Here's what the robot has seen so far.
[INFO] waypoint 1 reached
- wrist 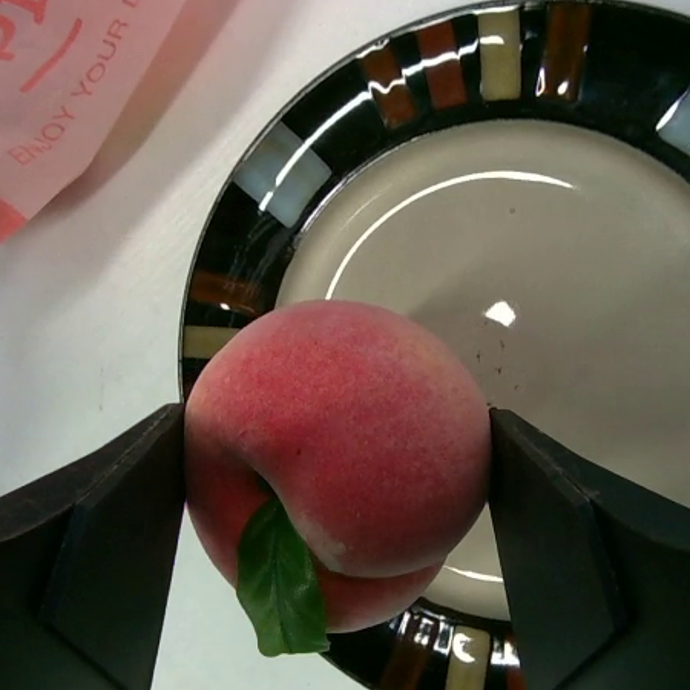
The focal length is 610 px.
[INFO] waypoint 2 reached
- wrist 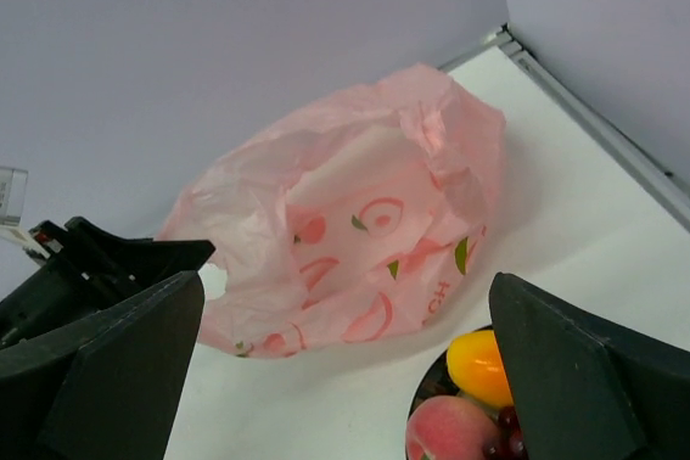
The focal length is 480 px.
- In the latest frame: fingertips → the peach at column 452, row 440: 11.2in
